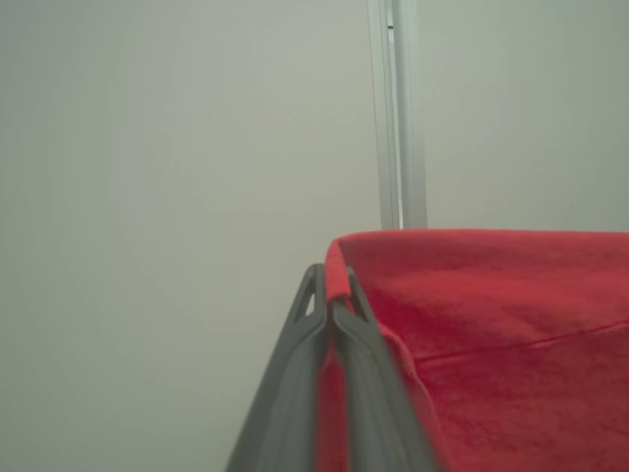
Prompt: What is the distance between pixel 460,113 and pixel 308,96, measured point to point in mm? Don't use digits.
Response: Two hundred fourteen millimetres.

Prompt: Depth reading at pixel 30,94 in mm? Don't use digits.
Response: Four hundred one millimetres.

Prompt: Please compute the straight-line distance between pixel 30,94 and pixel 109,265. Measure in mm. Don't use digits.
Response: Two hundred twenty-nine millimetres.

